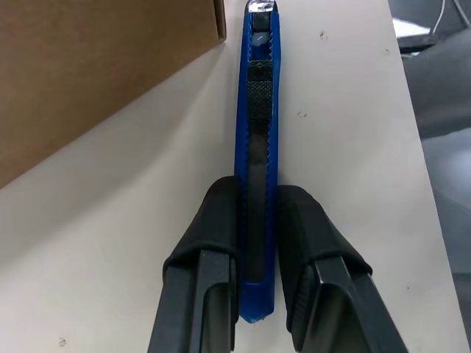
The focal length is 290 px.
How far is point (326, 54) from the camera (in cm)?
11.9
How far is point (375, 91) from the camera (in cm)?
11.3
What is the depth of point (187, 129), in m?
0.114
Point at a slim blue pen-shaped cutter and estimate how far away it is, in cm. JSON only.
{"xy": [260, 55], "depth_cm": 10.5}
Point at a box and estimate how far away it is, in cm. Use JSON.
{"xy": [79, 58], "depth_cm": 8.1}
